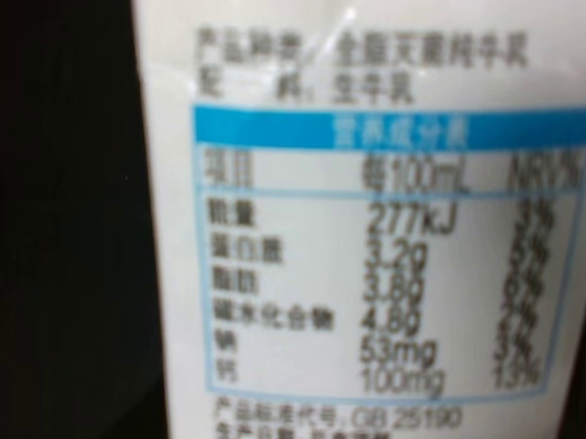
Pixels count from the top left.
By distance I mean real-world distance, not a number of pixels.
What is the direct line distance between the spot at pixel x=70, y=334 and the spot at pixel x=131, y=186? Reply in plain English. That's roughly 0.104 m.
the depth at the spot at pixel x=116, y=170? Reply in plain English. That's 0.361 m.
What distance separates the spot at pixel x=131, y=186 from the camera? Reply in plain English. 0.364 m from the camera.
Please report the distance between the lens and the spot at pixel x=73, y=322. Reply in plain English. Roughly 0.391 m.
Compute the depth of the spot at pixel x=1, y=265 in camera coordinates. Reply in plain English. 0.407 m or so.
